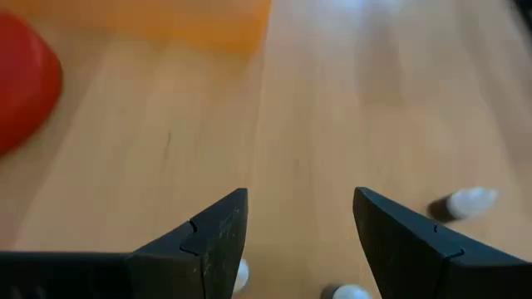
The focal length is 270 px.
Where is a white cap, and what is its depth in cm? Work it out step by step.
Location: (470, 202)
Opposite edges: (469, 189), (477, 214)
Size in pixels = √((477 - 469)² + (214 - 189)²) = 26 px
True size ≈ 1.9 cm
Depth = focal length × true size / size in pixels = 270 × 1.9 / 26 = 19.7 cm
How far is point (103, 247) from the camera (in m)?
0.160
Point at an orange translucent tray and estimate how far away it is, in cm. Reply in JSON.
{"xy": [214, 24], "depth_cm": 22.6}
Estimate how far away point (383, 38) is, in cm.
30.4
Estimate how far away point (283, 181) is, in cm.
20.2
